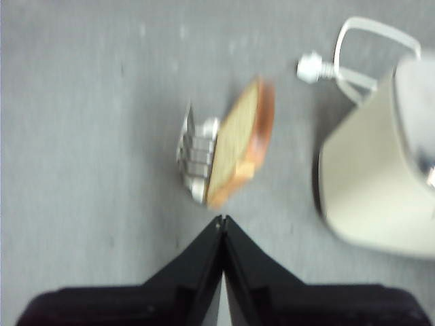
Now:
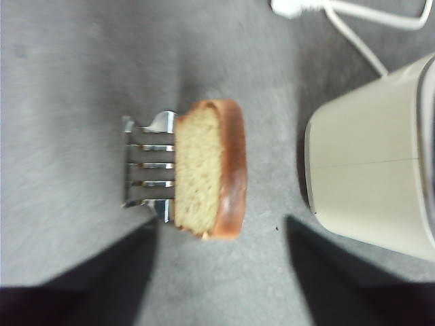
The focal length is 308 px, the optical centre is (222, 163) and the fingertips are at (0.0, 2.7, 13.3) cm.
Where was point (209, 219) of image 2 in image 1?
[241, 149]
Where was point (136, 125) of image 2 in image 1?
[191, 122]
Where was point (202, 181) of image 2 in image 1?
[238, 134]
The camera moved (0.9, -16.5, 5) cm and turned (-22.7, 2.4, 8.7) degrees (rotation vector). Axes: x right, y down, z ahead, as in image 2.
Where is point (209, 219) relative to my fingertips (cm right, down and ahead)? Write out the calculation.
In image 1: (241, 149)
Lens distortion: small
With the camera's turn undone = (241, 149) rotated by (22.7, -2.4, -8.7) degrees = (217, 16)
Shift in y = 16 - 219 = -203 px
Pixels from centre = 16 - 163 = -147 px
Depth = (focal length * move down - pixels from centre * move ahead) / shift = (308 * (-16.5) - (-147) * 5) / (-203) = (-5082 - (-735)) / (-203) = -4347 / (-203) = 21.4 cm
Right of the camera = (x - centre x) * depth / focal length = (209 - 222) * 21.4 / 308 = -0.9 cm
Down from the camera = (y - centre y) * depth / focal length = (219 - 163) * 21.4 / 308 = 3.9 cm
Offset = (right, down, depth) - fingertips = (-0.9, 3.9, 21.4) - (0.0, 2.7, 13.3) = (-0.9, 1.2, 8.1) cm
Would closing now pinch that exact spot? no
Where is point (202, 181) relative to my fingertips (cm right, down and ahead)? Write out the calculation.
In image 1: (238, 134)
Lens distortion: small
With the camera's turn undone = (238, 134) rotated by (22.7, -2.4, -8.7) degrees = (211, -2)
Shift in y = -2 - 181 = -183 px
Pixels from centre = -2 - 163 = -165 px
Depth = (focal length * move down - pixels from centre * move ahead) / shift = (308 * (-16.5) - (-165) * 5) / (-183) = (-5082 - (-825)) / (-183) = -4257 / (-183) = 23.3 cm
Right of the camera = (x - centre x) * depth / focal length = (202 - 222) * 23.3 / 308 = -1.5 cm
Down from the camera = (y - centre y) * depth / focal length = (181 - 163) * 23.3 / 308 = 1.4 cm
Offset = (right, down, depth) - fingertips = (-1.5, 1.4, 23.3) - (0.0, 2.7, 13.3) = (-1.5, -1.3, 10.0) cm
Would closing now pinch that exact spot? no
